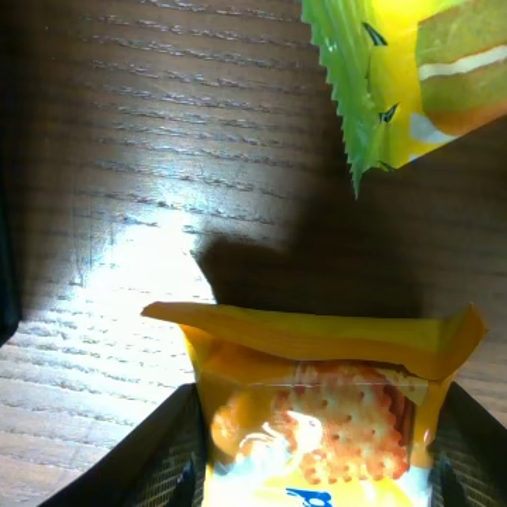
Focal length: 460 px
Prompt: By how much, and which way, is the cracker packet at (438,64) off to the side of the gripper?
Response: 0.7 inches right or so.

